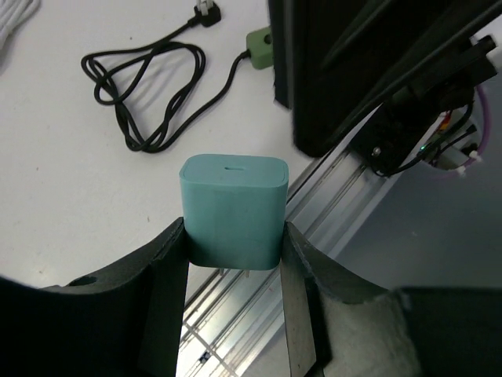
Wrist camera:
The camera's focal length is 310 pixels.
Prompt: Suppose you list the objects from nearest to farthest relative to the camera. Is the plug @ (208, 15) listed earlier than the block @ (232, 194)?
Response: No

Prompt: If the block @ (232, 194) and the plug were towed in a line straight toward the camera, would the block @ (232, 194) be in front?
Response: Yes

